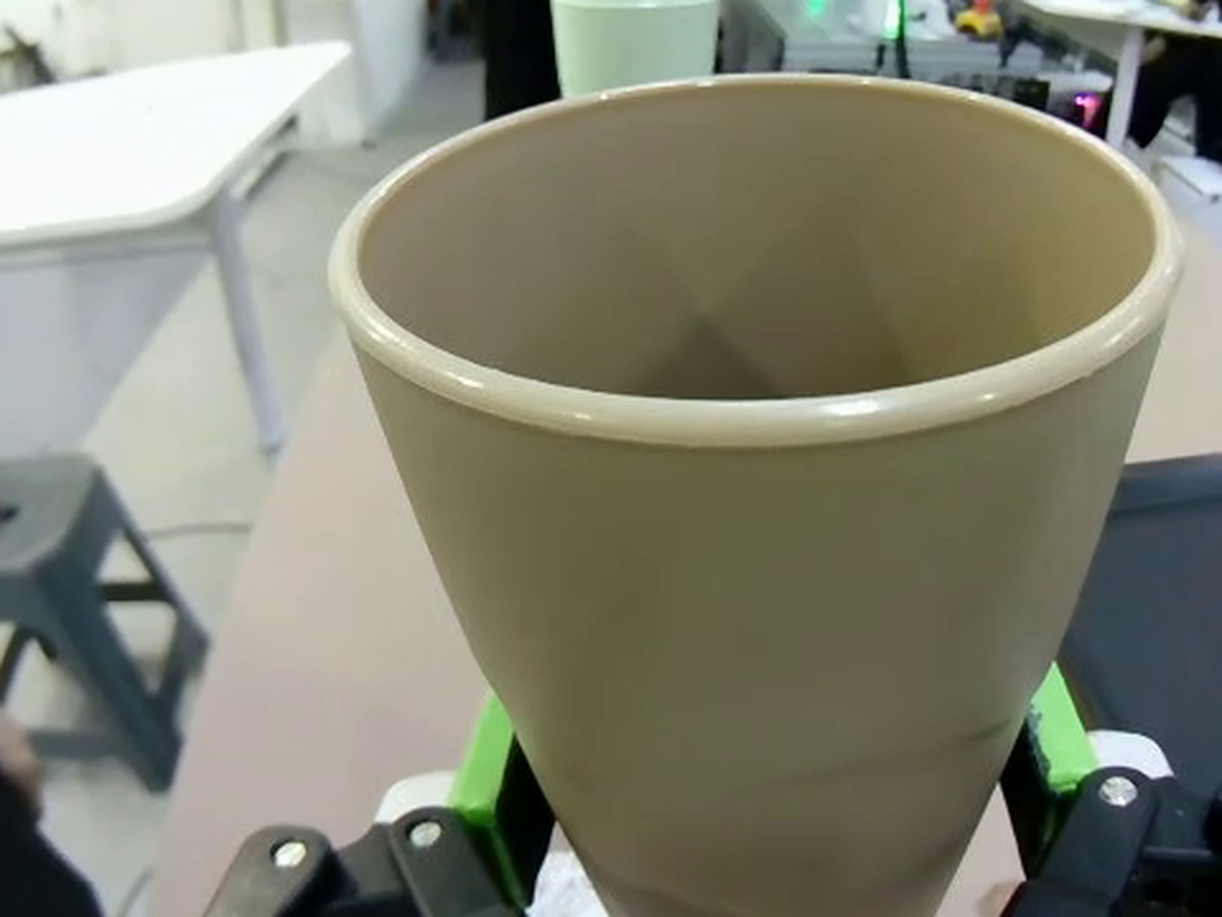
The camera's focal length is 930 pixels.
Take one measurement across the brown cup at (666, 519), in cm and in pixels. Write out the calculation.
Actual size ≈ 5.9 cm
Opposite edges: (421, 519), (1101, 519)
Size in the image = 1101 - 421 = 680 px
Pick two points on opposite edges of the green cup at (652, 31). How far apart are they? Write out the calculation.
Actual size ≈ 8.3 cm
Opposite edges: (555, 40), (717, 25)
Size in the image = √((717 - 555)² + (40 - 25)²) = 163 px
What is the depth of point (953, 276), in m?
0.117
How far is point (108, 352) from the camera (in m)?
2.048
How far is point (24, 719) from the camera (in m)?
1.083
